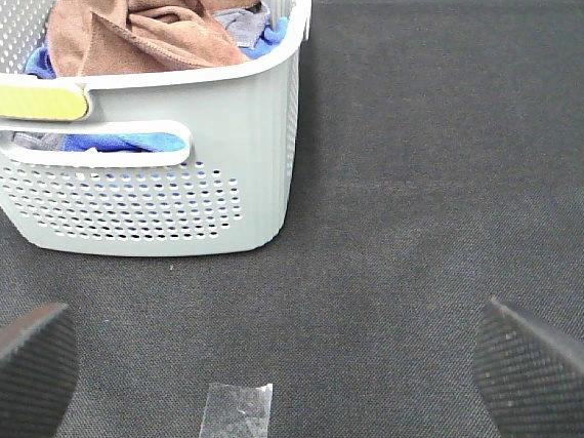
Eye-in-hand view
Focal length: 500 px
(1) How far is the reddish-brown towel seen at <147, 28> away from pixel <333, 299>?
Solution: 30.5 centimeters
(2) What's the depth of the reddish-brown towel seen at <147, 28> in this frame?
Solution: 47.3 centimeters
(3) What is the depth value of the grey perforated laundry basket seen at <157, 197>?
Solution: 34.9 centimeters
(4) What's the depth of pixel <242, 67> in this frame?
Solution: 27.3 centimeters
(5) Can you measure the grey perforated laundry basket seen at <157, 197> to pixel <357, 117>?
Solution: 26.1 centimeters
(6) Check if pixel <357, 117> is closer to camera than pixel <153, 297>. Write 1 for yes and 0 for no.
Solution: 0
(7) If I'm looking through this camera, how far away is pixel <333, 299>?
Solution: 39.8 centimeters
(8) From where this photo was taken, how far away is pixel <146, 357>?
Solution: 36.7 centimeters
